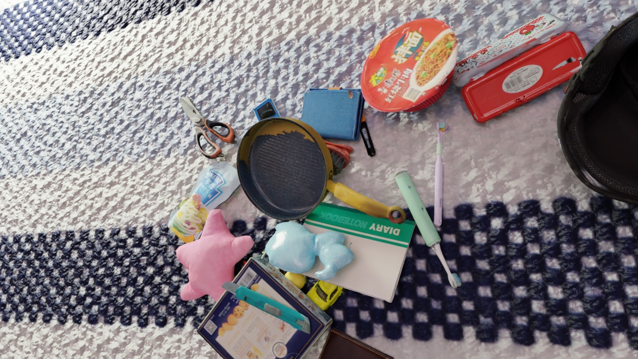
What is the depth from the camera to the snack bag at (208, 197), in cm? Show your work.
Edge pixels: (231, 164), (176, 235)
Actual size parallel to the image plane: about 19.4 cm
Size in pixels = sqrt((231 - 176)^2 + (235 - 164)^2) = 90 px
Focal length: about 460 px
Depth = focal length * actual size / size in pixels = 460 * 19.4 / 90 = 99.2 cm
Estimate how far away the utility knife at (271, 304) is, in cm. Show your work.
Edge pixels: (224, 282), (310, 327)
Actual size parallel to the image plane: about 16.8 cm
Size in pixels = sqrt((310 - 224)^2 + (327 - 282)^2) = 97 px
Depth = focal length * actual size / size in pixels = 460 * 16.8 / 97 = 79.7 cm
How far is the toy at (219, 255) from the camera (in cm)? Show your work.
Edge pixels: (243, 235), (185, 300)
Actual size parallel to the image plane: about 17.5 cm
Size in pixels = sqrt((243 - 185)^2 + (300 - 235)^2) = 87 px
Depth = focal length * actual size / size in pixels = 460 * 17.5 / 87 = 92.5 cm
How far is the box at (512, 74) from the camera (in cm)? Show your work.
Edge pixels: (462, 98), (577, 35)
Actual size parallel to the image plane: about 22.5 cm
Size in pixels = sqrt((577 - 462)^2 + (98 - 35)^2) = 131 px
Depth = focal length * actual size / size in pixels = 460 * 22.5 / 131 = 79.0 cm
